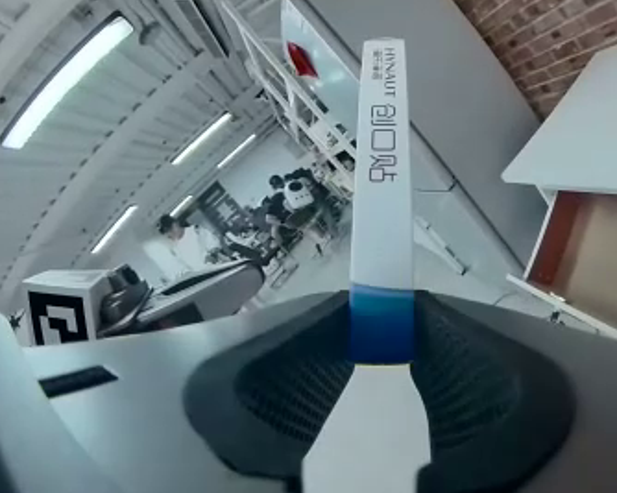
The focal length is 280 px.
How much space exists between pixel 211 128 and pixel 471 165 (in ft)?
15.327

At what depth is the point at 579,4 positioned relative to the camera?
352 mm

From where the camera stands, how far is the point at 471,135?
0.805 m

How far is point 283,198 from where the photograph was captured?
3809mm

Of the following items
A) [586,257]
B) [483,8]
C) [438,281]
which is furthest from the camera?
[438,281]

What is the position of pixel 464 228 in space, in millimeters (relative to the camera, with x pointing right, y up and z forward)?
(608, 50, 998)

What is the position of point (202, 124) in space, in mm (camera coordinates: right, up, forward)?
(-1952, 2015, 4671)

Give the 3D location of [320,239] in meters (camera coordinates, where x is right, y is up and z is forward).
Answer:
(0.175, 0.106, 4.297)

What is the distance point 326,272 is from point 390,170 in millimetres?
3722

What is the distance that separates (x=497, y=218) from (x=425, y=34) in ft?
2.427

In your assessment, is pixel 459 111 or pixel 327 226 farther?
pixel 327 226

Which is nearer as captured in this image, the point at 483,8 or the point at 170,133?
the point at 483,8

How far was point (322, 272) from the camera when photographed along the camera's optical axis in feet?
12.755

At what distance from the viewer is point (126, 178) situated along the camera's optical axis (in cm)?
454.6

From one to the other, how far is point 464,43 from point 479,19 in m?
0.168

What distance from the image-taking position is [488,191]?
2.807ft

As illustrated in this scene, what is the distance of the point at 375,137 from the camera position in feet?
0.338

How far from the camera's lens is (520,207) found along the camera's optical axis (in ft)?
2.898

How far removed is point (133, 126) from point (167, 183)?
6.163 feet

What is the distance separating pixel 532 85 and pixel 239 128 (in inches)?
185.21

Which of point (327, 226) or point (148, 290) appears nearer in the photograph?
point (148, 290)

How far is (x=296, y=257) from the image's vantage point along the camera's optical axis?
15.423ft

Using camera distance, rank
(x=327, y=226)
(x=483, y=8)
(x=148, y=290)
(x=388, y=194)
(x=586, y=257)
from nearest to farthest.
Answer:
(x=388, y=194) < (x=148, y=290) < (x=586, y=257) < (x=483, y=8) < (x=327, y=226)
